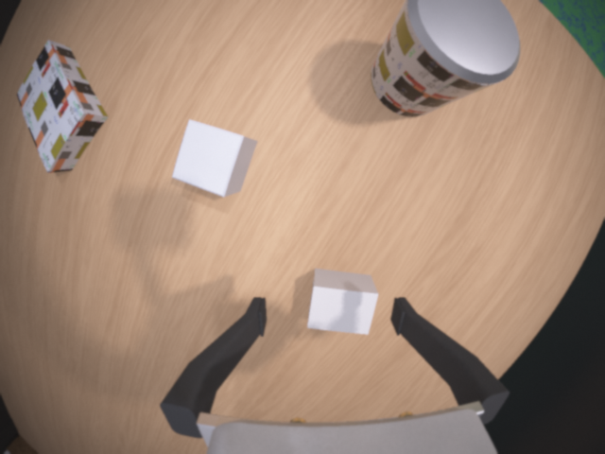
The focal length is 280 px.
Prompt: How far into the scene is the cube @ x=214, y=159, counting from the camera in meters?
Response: 0.192

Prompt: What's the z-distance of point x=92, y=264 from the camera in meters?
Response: 0.275

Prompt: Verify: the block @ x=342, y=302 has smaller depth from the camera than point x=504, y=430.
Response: yes

